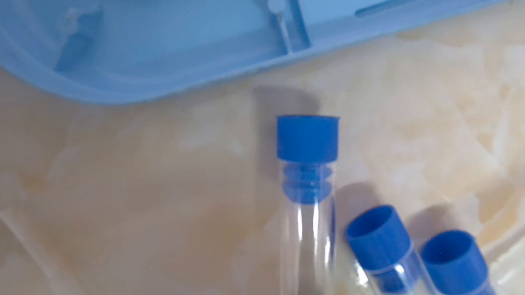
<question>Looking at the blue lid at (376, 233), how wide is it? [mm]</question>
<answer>Roughly 15 mm.</answer>
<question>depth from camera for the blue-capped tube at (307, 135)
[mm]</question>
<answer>Roughly 80 mm.</answer>
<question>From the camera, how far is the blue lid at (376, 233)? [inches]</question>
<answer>Roughly 3.4 in.</answer>
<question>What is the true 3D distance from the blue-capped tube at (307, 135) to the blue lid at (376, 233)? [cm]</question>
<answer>Roughly 3.0 cm.</answer>
